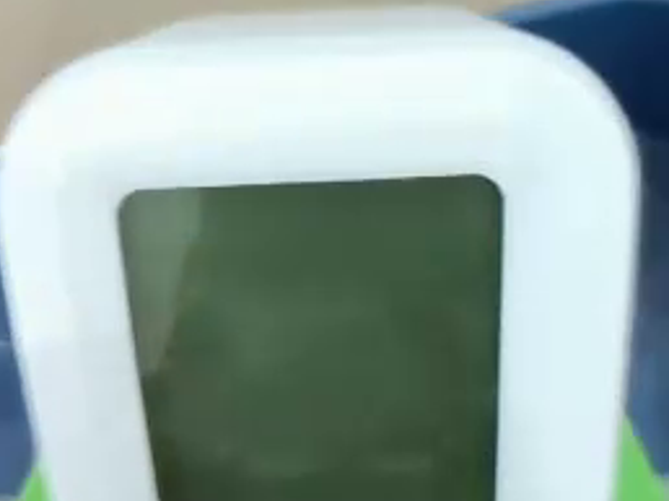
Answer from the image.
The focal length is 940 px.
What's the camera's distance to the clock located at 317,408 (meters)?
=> 0.095 m
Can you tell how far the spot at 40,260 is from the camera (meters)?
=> 0.094 m
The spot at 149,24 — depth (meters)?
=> 0.315 m
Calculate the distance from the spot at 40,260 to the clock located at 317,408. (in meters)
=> 0.032 m
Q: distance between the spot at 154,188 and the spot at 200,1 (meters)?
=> 0.234 m
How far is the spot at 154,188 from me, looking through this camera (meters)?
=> 0.092 m
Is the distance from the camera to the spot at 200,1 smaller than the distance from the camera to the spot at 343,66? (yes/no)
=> no
